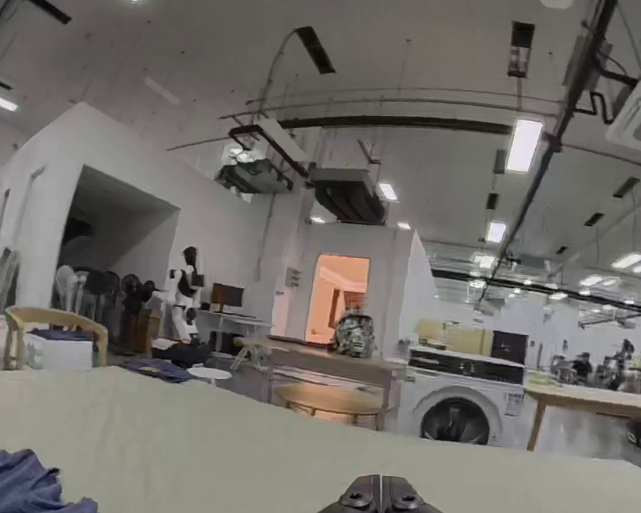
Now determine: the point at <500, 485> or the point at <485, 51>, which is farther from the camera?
the point at <485, 51>
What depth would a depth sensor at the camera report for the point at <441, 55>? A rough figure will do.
~4.6m
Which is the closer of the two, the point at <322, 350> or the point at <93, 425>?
the point at <93, 425>
